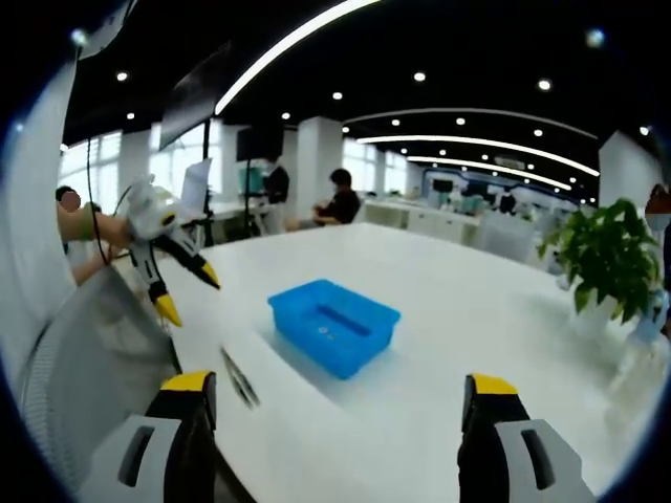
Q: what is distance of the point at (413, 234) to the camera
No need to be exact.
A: 1.2 meters
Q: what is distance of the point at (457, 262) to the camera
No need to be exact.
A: 0.7 meters
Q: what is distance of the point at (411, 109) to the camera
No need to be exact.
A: 3.0 meters
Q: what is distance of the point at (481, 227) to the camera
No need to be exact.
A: 1.4 meters
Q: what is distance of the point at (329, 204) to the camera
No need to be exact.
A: 2.3 meters
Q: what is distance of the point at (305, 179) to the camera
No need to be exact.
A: 4.0 meters
